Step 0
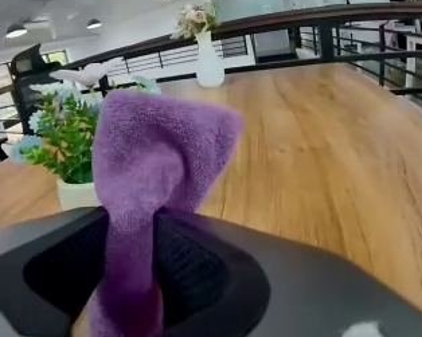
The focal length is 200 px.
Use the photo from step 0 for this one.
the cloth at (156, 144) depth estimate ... 102 millimetres
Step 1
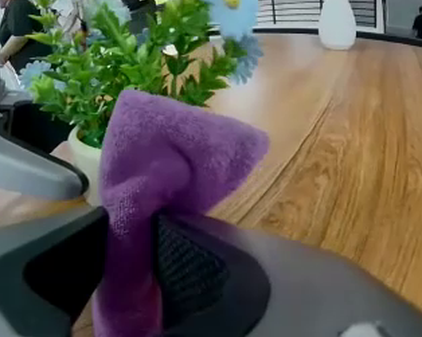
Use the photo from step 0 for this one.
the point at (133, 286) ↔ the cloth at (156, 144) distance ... 86 millimetres
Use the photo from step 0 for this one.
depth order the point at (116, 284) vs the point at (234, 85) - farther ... the point at (234, 85)
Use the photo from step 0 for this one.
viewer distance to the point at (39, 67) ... 782 millimetres
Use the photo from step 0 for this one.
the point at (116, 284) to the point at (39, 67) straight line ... 1298 millimetres
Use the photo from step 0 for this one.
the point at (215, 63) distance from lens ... 671 millimetres
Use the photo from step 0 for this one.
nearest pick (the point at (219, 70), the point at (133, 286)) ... the point at (133, 286)
